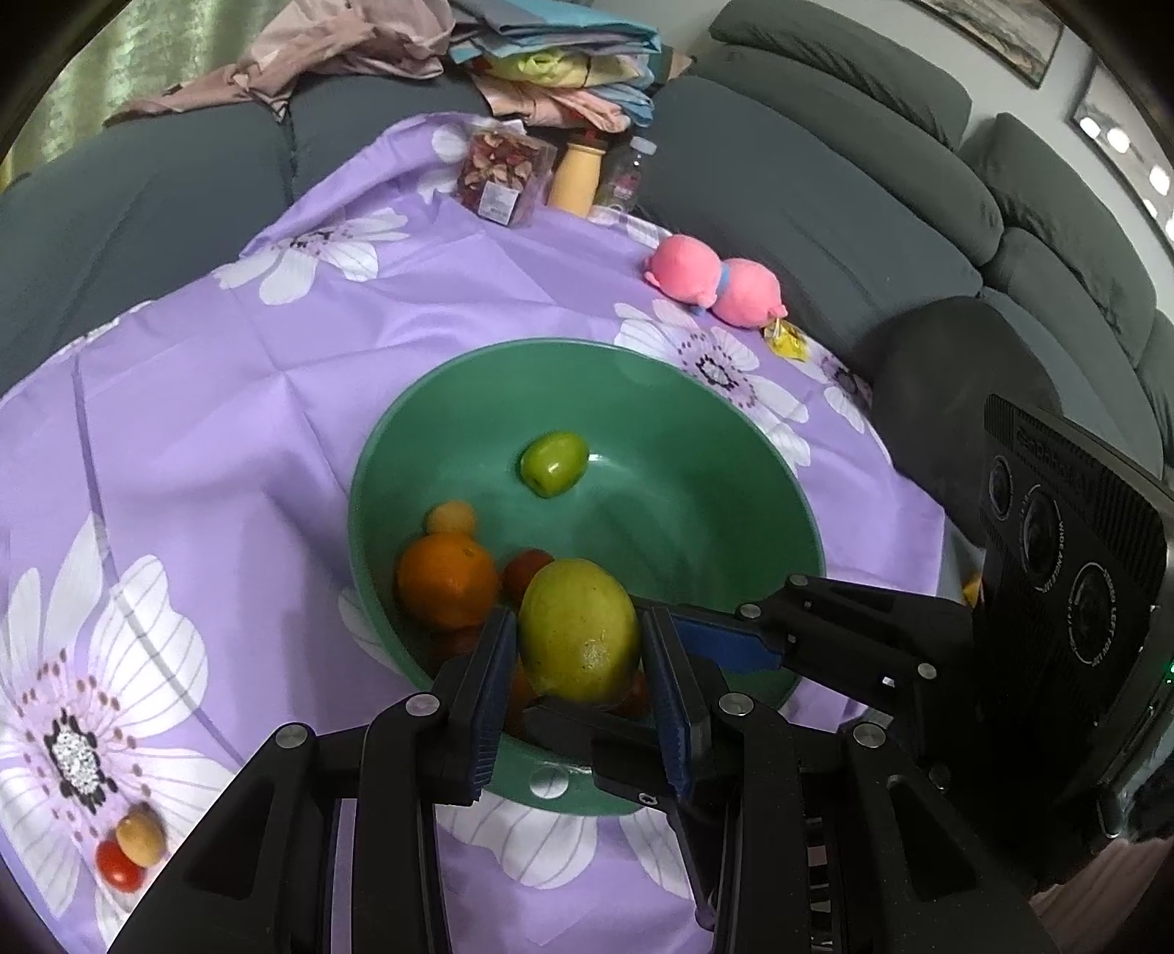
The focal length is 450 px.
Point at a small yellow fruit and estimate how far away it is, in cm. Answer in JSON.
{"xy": [452, 518], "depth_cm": 21.3}
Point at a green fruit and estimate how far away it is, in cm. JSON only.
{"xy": [555, 463], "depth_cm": 24.3}
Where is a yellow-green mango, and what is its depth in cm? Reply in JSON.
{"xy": [580, 632], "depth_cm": 10.9}
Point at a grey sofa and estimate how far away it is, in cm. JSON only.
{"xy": [844, 184], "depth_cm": 48.0}
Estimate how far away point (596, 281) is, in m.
0.454
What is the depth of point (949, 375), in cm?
43.2
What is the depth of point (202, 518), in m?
0.160
